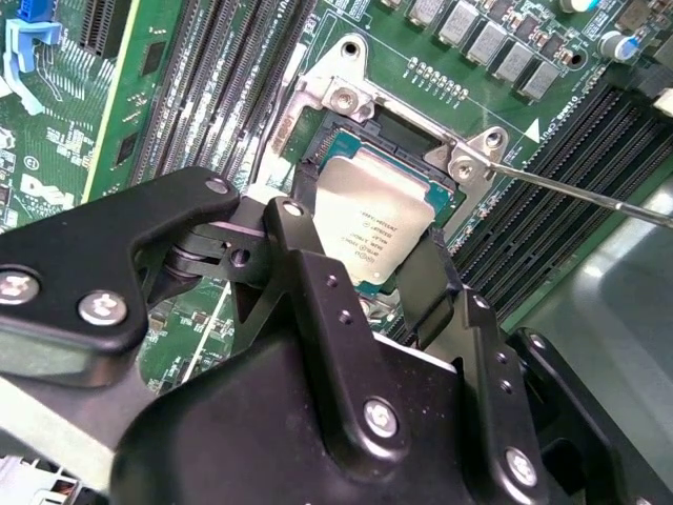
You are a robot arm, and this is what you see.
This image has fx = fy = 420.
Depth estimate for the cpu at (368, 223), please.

approx. 0.145 m

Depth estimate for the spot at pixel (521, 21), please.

approx. 0.122 m

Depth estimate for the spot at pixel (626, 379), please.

approx. 0.134 m

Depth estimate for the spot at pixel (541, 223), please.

approx. 0.156 m

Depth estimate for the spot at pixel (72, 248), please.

approx. 0.069 m

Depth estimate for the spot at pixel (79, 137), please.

approx. 0.144 m

